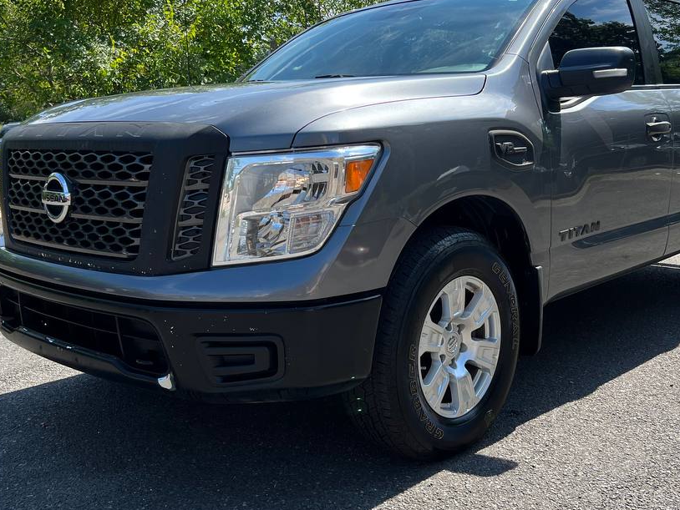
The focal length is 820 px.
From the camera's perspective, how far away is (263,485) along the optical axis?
115 inches

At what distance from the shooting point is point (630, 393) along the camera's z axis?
3.81 meters

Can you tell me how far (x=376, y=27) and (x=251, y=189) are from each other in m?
1.95

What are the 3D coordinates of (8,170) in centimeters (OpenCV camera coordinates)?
(-133, -34, 331)

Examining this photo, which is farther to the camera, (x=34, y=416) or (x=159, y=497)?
(x=34, y=416)

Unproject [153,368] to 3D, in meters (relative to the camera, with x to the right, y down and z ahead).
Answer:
(-0.60, 0.37, 2.65)

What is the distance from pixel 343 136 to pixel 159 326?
0.83 metres

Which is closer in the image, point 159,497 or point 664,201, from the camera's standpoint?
point 159,497

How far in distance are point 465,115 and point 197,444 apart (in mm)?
1663

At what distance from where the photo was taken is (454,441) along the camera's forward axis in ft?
9.95

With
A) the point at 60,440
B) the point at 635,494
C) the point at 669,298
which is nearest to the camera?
the point at 635,494

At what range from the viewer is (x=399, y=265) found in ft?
9.18

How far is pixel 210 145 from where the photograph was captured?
254cm

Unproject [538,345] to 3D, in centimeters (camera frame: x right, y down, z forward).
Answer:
(84, 39, 346)

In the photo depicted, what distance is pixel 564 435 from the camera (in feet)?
11.0

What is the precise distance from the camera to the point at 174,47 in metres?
12.6

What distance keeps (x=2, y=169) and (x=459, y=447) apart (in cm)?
215

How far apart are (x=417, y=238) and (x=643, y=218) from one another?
5.67 ft

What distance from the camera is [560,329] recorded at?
497cm

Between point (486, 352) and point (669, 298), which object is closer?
point (486, 352)

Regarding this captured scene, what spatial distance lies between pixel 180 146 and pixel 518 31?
1.75 m

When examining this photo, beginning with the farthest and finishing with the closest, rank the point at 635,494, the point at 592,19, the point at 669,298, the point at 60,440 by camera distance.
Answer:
1. the point at 669,298
2. the point at 592,19
3. the point at 60,440
4. the point at 635,494

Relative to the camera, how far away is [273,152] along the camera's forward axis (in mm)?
2518
